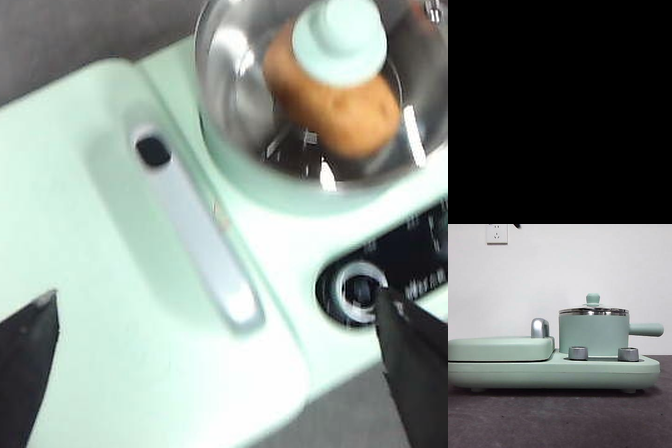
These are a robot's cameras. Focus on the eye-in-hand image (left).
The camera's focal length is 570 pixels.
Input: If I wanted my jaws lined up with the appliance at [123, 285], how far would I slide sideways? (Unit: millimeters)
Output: 58 left
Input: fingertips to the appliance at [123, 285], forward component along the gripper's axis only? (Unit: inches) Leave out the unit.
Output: 7.4
